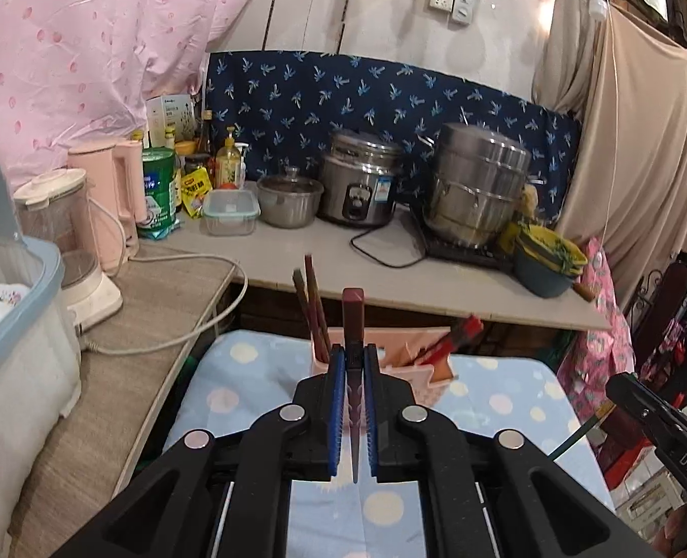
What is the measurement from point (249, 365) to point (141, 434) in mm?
225

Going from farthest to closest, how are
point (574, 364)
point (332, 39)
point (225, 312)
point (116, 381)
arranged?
point (332, 39)
point (574, 364)
point (225, 312)
point (116, 381)

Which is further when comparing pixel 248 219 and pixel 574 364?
pixel 574 364

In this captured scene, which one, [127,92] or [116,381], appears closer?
[116,381]

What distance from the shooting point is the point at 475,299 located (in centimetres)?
69.1

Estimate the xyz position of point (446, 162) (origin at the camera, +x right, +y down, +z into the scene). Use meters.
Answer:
(0.269, -0.306, 0.747)

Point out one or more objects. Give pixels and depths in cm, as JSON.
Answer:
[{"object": "dark red chopstick", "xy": [353, 317], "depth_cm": 11.2}]

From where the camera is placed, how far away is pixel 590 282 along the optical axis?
0.85 metres

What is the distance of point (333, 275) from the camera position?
0.68m

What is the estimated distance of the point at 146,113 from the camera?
72.3 cm

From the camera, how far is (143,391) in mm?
318

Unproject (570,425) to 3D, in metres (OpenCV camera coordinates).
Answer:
(0.414, 0.275, 0.415)

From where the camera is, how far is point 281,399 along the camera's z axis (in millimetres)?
431

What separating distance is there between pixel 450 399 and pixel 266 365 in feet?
1.01

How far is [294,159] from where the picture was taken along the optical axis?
3.583 ft

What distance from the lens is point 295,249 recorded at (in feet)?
2.45

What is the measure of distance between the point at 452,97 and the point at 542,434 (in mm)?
1026
